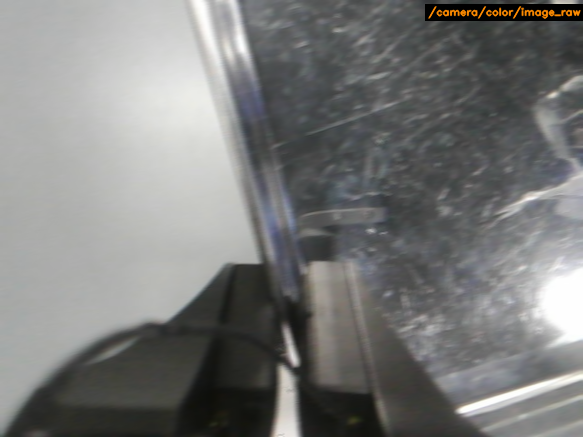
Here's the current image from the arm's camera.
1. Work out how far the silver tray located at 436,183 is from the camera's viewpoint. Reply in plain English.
The silver tray located at 436,183 has a depth from the camera of 16.2 cm.
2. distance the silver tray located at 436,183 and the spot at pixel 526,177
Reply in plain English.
Measured point to point, the silver tray located at 436,183 and the spot at pixel 526,177 are 3.3 cm apart.
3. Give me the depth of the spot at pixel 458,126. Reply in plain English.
The spot at pixel 458,126 lies at roughly 15.9 cm from the camera.
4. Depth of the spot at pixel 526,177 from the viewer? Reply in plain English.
The depth of the spot at pixel 526,177 is 16.3 cm.
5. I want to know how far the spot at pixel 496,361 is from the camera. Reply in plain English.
The range from the camera to the spot at pixel 496,361 is 17.8 cm.
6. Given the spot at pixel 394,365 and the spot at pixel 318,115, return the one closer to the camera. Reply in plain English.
Comparing the spot at pixel 394,365 and the spot at pixel 318,115, the smaller distance from the camera belongs to the spot at pixel 394,365.
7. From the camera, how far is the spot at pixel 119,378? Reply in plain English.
As far as I can tell, the spot at pixel 119,378 is 6.0 cm from the camera.
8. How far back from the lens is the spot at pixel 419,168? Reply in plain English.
The spot at pixel 419,168 sits 16.0 cm from the camera.
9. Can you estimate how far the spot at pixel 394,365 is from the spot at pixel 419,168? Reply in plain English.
A string stretched from the spot at pixel 419,168 to the spot at pixel 394,365 would measure 9.7 cm.
